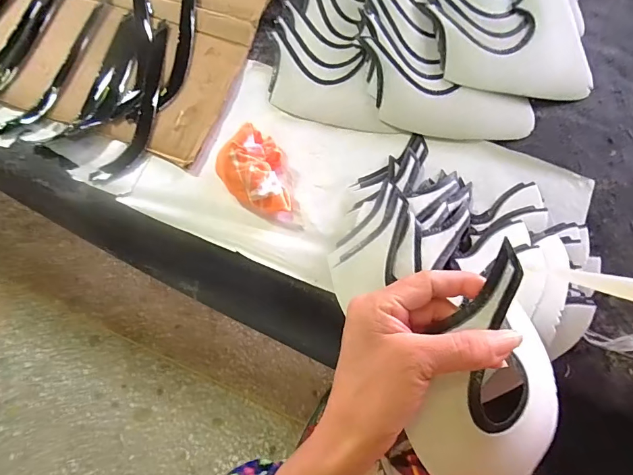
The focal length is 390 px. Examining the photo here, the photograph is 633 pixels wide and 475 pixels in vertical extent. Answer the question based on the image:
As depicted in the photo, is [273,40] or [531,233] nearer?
[531,233]

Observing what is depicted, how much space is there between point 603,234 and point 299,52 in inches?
14.82

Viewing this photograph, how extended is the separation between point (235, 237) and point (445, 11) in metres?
0.353

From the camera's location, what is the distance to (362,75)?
428 mm

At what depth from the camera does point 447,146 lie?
1.353 feet

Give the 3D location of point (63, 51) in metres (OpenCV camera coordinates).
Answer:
(-0.302, -0.222, 0.460)

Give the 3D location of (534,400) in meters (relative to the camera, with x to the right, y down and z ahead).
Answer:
(0.162, 0.121, 0.287)

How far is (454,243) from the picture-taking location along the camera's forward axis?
35.9 centimetres

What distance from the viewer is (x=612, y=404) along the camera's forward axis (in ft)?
1.145

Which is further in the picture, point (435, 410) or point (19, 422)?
point (19, 422)

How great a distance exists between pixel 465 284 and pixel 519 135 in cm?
26.8

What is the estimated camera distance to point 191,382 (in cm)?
111.1

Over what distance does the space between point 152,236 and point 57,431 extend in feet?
3.398

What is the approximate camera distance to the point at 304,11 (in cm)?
47.1

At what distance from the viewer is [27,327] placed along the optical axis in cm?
118.7

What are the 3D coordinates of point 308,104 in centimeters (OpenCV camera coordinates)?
(-0.9, -14.9, 43.2)

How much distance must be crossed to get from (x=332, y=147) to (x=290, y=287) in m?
0.157

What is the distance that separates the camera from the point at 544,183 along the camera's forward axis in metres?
0.394

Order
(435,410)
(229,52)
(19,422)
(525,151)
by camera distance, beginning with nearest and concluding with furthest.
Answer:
1. (435,410)
2. (525,151)
3. (229,52)
4. (19,422)

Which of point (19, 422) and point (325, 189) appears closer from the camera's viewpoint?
point (325, 189)

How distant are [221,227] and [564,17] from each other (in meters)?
0.461

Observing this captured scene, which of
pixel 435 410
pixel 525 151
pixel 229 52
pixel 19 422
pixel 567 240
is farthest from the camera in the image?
pixel 19 422

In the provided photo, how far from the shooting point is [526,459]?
27.4 cm
